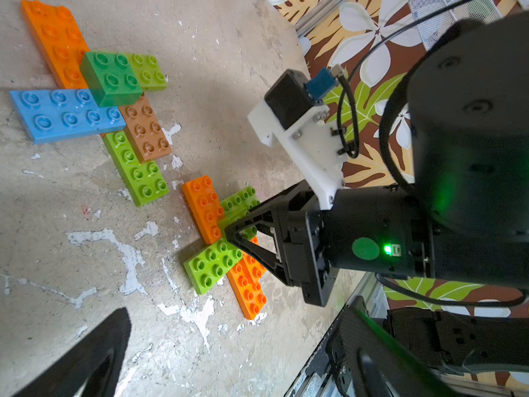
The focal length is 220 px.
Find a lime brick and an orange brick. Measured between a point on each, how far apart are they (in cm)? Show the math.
Lime brick: at (145, 184), depth ≈ 20.0 cm
Orange brick: at (55, 30), depth ≈ 16.7 cm
Difference across the image ≈ 11.9 cm
Depth difference = 20.0 - 16.7 = 3.3 cm
Straight-line distance = sqrt(difference across the image^2 + depth difference^2) = sqrt(11.9^2 + 3.3^2) = 12.3 cm
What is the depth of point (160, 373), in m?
0.180
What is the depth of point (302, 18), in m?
0.719
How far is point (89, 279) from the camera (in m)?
0.162
